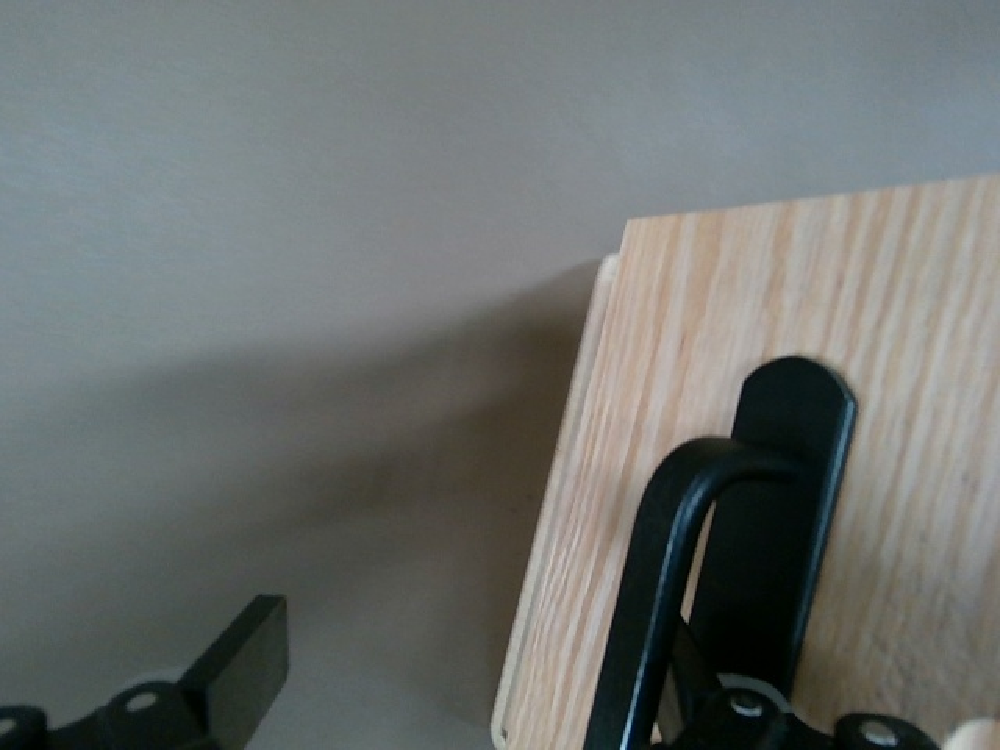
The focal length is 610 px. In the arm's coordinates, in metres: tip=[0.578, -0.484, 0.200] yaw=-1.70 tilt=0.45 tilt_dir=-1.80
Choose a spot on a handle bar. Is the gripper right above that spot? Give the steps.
Handle bar: pixel (666, 578)
Going straight down, the gripper lands at: (326, 409)
Error right in the picture ≈ 0.030 m
Error up in the picture ≈ 0.017 m (measured parallel to the ground, though from here the point appears below the landing spot)
Picture right, in the arm's axes = (cos(yaw), sin(yaw)) = (cos(-1.70), sin(-1.70)) = (-0.129, -0.992)
Picture up, in the arm's axes = (-sin(yaw), cos(yaw)) = (0.992, -0.129)
Move = error right · picture right + error up · picture up = 0.030 · (-0.129, -0.992) + 0.017 · (0.992, -0.129) = (0.013, -0.032) m
New position = tip + move = (0.578, -0.484) + (0.013, -0.032) = (0.591, -0.516) m
Distance to move = √(0.013² + (-0.032)²) = 0.035 m
Lined up (within 0.02 m)? 0.035 ≥ 0.02, so no
